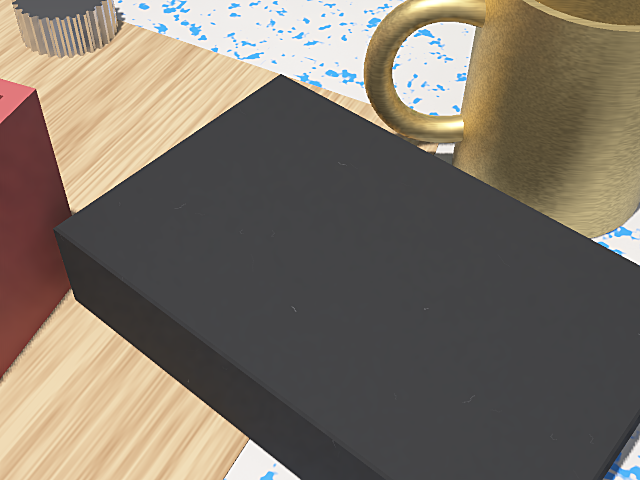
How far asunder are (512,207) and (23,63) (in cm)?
22.4

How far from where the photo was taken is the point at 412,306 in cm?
23.2

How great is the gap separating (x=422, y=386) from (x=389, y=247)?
48mm

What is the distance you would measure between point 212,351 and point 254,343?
0.037 ft

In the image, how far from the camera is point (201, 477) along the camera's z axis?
0.235m

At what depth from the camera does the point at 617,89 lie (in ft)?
0.819

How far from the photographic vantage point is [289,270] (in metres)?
0.240

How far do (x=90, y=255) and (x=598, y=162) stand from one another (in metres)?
0.161

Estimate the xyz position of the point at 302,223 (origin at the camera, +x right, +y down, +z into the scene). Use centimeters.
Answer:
(-0.5, -0.5, 25.3)

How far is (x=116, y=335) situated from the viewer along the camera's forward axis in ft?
0.876

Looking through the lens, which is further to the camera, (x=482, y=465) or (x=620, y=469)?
(x=620, y=469)

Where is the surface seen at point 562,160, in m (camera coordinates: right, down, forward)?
(0.078, -0.026, 0.272)

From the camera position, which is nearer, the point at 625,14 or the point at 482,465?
the point at 482,465

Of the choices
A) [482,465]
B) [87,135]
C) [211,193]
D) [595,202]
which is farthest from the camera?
[87,135]

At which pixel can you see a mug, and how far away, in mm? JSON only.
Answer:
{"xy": [533, 102], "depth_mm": 262}

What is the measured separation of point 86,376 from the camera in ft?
0.842

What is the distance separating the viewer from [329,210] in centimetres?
25.7

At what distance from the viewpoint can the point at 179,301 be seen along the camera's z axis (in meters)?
0.232
